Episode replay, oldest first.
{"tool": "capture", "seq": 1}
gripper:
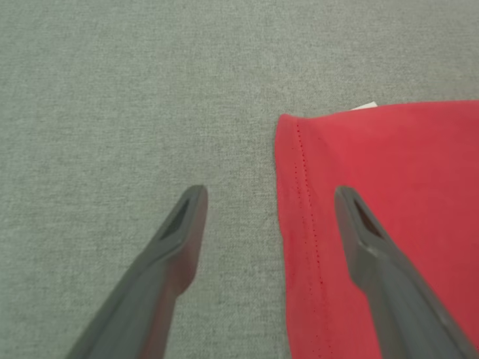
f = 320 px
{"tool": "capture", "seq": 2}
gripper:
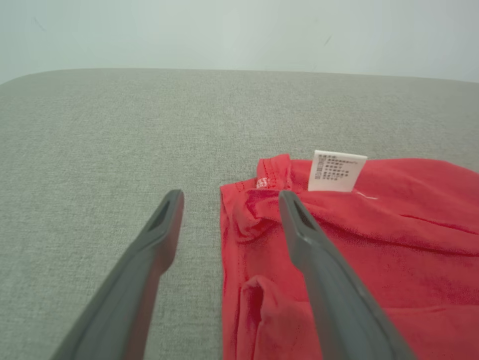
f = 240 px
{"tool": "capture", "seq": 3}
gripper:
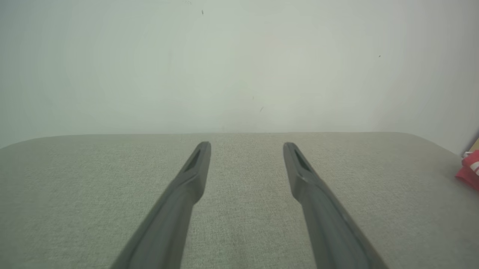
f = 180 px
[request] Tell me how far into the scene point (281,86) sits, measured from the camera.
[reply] 56.5 cm
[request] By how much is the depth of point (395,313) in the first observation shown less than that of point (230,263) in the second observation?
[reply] 7.7 cm
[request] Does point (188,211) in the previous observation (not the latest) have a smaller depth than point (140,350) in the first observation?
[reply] no
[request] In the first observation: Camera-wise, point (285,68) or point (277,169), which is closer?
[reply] point (277,169)
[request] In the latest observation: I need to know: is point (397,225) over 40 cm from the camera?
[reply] no
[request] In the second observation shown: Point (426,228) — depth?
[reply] 15.4 cm
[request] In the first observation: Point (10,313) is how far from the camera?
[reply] 14.4 cm
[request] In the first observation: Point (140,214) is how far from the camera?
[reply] 16.1 cm
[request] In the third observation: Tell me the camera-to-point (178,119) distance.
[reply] 54.6 cm
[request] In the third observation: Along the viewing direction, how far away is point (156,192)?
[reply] 22.8 cm
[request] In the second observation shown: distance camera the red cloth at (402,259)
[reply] 15.1 cm
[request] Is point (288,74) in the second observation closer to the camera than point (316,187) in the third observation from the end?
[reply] no
